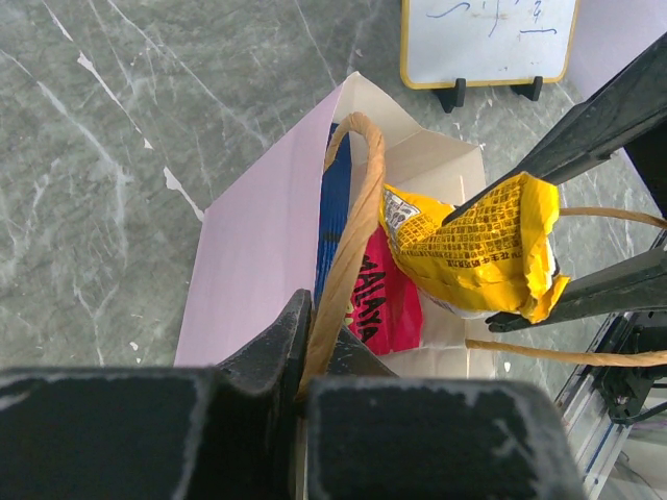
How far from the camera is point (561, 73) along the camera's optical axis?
569 millimetres

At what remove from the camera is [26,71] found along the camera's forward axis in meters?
0.315

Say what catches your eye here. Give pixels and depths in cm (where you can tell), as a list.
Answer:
- paper bag (261, 240): 20.0 cm
- dark blue chip bag (336, 229)
- pink-red packet (380, 297): 22.1 cm
- white board (488, 36): 47.6 cm
- worktop (104, 156): 32.4 cm

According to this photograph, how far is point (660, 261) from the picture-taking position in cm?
10.5

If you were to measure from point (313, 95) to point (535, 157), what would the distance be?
340 mm

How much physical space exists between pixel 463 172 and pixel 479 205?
0.114 meters

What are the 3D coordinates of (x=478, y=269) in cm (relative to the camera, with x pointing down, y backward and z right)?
(0.5, -11.2, 4.0)

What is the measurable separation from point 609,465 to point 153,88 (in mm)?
624

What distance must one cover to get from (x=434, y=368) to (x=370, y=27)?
0.420 m

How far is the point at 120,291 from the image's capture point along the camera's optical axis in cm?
30.7

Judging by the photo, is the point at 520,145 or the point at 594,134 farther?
the point at 520,145

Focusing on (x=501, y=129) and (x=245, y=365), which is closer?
(x=245, y=365)

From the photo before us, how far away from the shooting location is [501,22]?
0.480m

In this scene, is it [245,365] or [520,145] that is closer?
[245,365]

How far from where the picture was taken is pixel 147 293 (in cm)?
31.4

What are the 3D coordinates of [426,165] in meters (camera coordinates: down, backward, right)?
(-0.050, -0.232, 0.054)

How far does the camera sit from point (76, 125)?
1.052 feet

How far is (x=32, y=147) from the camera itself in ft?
1.000
